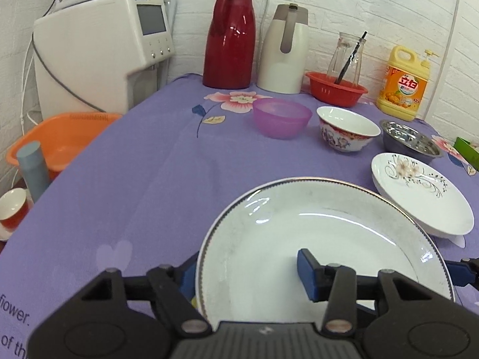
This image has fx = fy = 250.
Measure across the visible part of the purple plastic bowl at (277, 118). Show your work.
Physical size ≈ 8.7 cm
Edges: (253, 115), (308, 121)
Size in pixels = √((308 - 253)² + (121 - 115)²) = 55 px
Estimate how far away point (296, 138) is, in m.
0.402
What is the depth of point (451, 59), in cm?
62.8
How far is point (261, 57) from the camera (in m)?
0.603
